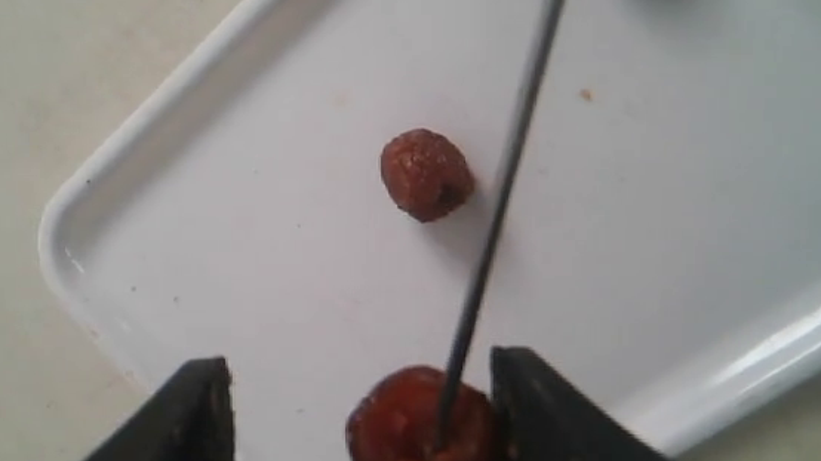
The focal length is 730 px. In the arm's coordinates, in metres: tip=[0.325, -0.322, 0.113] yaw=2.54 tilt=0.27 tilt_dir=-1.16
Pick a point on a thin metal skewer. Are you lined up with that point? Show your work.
Thin metal skewer: at (506, 180)
Going straight down, the gripper lands at: (357, 413)
Gap right in the picture: about 0.021 m
Gap up in the picture: about 0.021 m
Picture right, in the arm's axes = (cos(yaw), sin(yaw)) = (cos(2.54), sin(2.54)) = (-0.824, 0.566)
Picture up, in the arm's axes = (-sin(yaw), cos(yaw)) = (-0.566, -0.824)
Move = gap right * picture right + gap up * picture up = 0.021 * (-0.824, 0.566) + 0.021 * (-0.566, -0.824) = (-0.029, -0.005) m
Target = tip + move = (0.325, -0.322) + (-0.029, -0.005) = (0.296, -0.327) m
Length of the move = sqrt((-0.029)^2 + (-0.005)^2) = 0.029 m
Lined up (within 0.02 m)? 0.029 >= 0.02, so no
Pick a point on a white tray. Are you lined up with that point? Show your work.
White tray: at (248, 237)
Going straight down, the gripper lands at: (357, 413)
Gap right in the picture: about -0.065 m
Gap up in the picture: about -0.003 m
Picture right, in the arm's axes = (cos(yaw), sin(yaw)) = (cos(2.54), sin(2.54)) = (-0.824, 0.566)
Picture up, in the arm's axes = (-sin(yaw), cos(yaw)) = (-0.566, -0.824)
Move = gap right * picture right + gap up * picture up = -0.065 * (-0.824, 0.566) + (-0.003) * (-0.566, -0.824) = (0.055, -0.034) m
Target = tip + move = (0.325, -0.322) + (0.055, -0.034) = (0.380, -0.356) m
Length of the move = sqrt(0.055^2 + (-0.034)^2) = 0.065 m
Lined up (within 0.02 m)? 0.065 >= 0.02, so no
